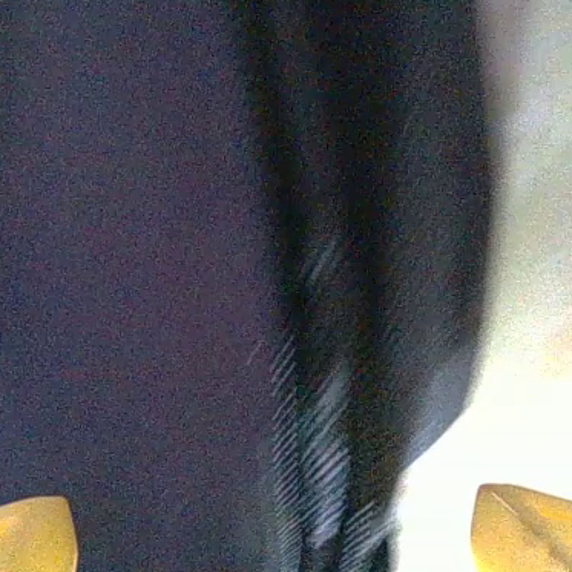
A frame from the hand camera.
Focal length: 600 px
(1) Sighting down the gripper, is the backpack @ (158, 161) within 30mm of that line? Format: JSON
Solution: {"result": false}
(2) How far does the hand have to reach forward to get level with the backpack? I need it in mm. Roughly is fine. Format: JSON
Solution: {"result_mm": 75}
